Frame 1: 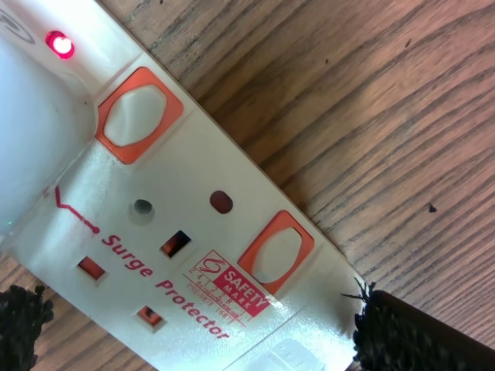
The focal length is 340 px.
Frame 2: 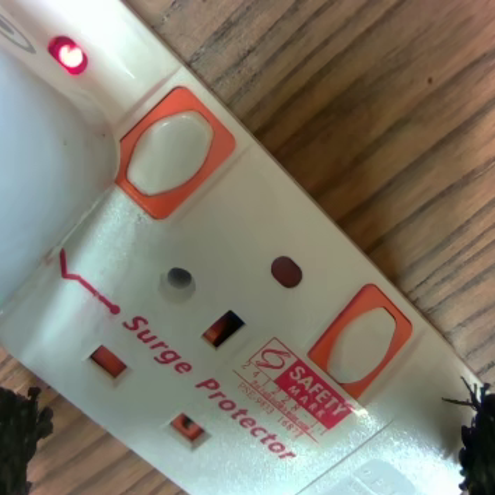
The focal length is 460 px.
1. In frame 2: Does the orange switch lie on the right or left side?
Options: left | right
right
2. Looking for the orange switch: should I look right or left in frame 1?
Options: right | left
left
